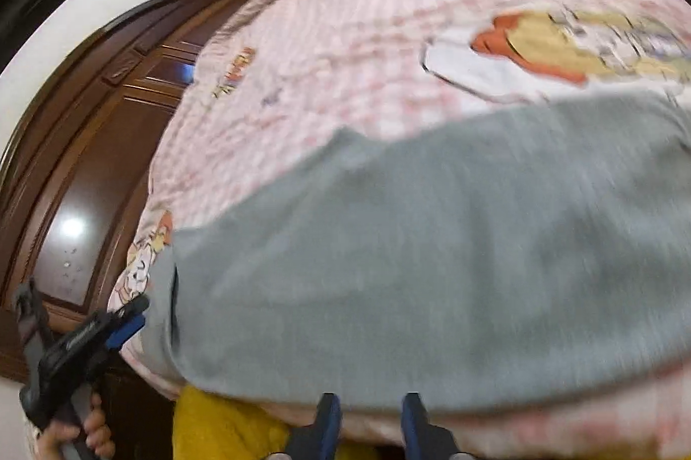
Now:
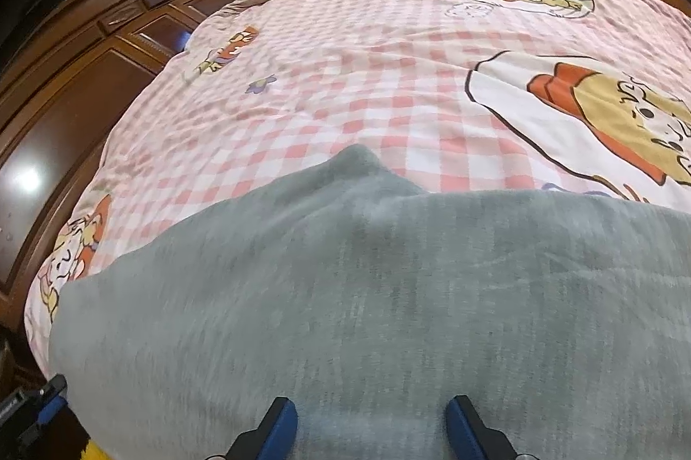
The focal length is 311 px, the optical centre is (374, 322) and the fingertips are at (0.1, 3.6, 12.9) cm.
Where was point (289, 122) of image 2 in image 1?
[301, 121]
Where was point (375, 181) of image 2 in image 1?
[357, 147]
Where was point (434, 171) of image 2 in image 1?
[399, 133]
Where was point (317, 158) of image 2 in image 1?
[323, 142]
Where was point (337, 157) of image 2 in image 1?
[332, 138]
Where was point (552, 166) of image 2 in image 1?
[481, 103]
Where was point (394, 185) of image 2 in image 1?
[369, 146]
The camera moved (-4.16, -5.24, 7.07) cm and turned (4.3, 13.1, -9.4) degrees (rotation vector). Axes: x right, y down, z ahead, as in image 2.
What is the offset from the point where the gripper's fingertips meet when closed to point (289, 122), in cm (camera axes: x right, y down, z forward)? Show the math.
Match in image 1: (301, 121)
Lens distortion: too large to triangulate
Estimated depth ~ 23.2 cm
Right of the camera ~ -7.7 cm
Down from the camera ~ -18.3 cm
Offset = (right, down, depth) - fingertips = (-7.7, -18.3, 23.2) - (0.1, 3.6, 12.9) = (-7.8, -21.9, 10.3) cm
Between the fingers? no
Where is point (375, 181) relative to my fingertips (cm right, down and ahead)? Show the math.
Match in image 1: (357, 147)
Lens distortion: large, but it has little effect on this depth
Corrected for the turn = (357, 147) rotated by (-4.3, -13.1, 9.4) degrees = (313, 166)
Parallax in x = 313 - 375 = -62 px
Pixels from centre = 313 - 374 = -61 px
Depth = (focal length * move right - pixels from centre * move ahead) / parallax = (311 * (-4.16) - (-61) * 7.07) / (-62) = (-1293.76 - (-431.27)) / (-62) = -862.49 / (-62) = 13.9 cm
Right of the camera ~ 0.1 cm
Down from the camera ~ -6.8 cm
Offset = (right, down, depth) - fingertips = (0.1, -6.8, 13.9) - (0.1, 3.6, 12.9) = (0.0, -10.4, 1.0) cm
Between the fingers? no
